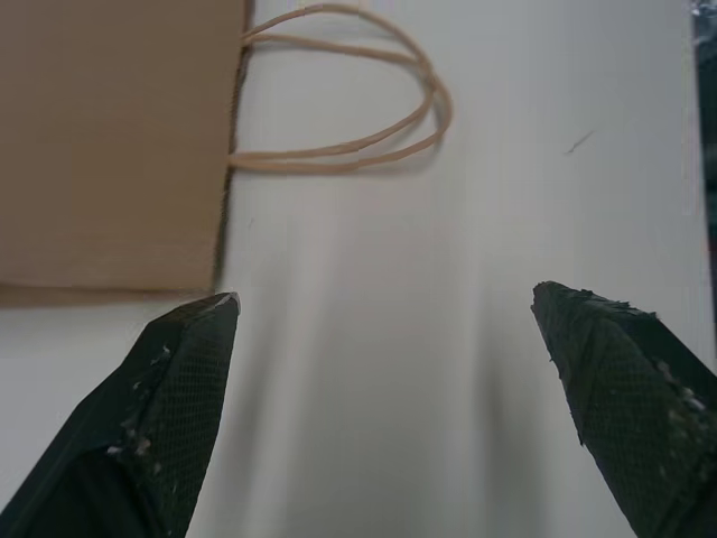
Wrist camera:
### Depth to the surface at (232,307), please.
99 millimetres

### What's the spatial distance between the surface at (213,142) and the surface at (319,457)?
135 millimetres

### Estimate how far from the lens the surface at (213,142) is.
190 millimetres

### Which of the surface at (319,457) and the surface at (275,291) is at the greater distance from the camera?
the surface at (275,291)

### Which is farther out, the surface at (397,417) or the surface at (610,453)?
the surface at (397,417)

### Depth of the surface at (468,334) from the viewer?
165 millimetres

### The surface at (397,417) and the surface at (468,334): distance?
40 millimetres

